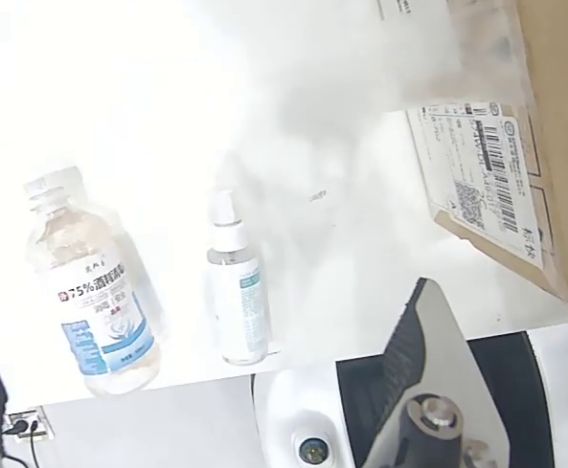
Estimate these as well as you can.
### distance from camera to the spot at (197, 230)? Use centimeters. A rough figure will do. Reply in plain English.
The camera is separated from the spot at (197, 230) by 37 centimeters.

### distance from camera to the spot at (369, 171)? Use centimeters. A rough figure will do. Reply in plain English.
The camera is separated from the spot at (369, 171) by 37 centimeters.

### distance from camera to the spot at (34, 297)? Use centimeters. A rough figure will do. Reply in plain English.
The camera is separated from the spot at (34, 297) by 37 centimeters.

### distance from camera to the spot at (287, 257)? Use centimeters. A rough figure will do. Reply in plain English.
The camera is separated from the spot at (287, 257) by 38 centimeters.

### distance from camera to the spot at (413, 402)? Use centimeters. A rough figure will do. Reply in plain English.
The camera is separated from the spot at (413, 402) by 9 centimeters.

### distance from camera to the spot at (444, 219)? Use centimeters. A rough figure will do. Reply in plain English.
The camera is separated from the spot at (444, 219) by 35 centimeters.

